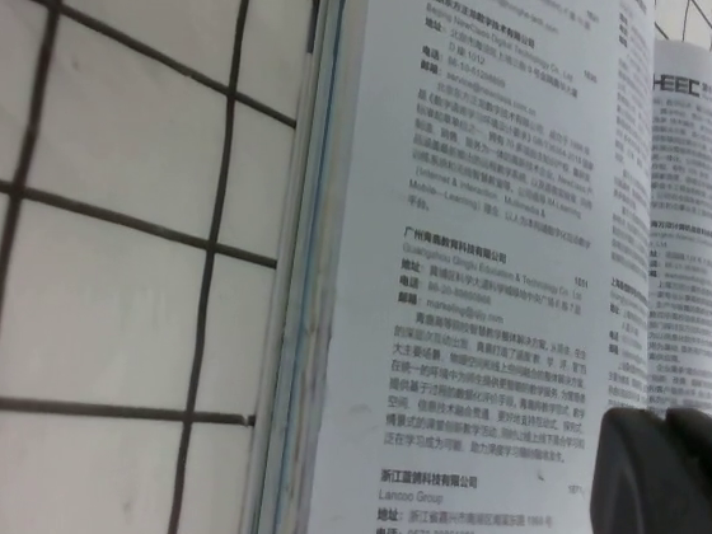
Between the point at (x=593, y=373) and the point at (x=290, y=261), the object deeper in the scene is the point at (x=593, y=373).
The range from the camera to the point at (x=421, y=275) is 0.279 m.
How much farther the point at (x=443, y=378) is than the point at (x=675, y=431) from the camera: 0.178 m.
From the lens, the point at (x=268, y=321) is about 0.222 m away.
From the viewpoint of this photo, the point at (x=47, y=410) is 0.169 m away.
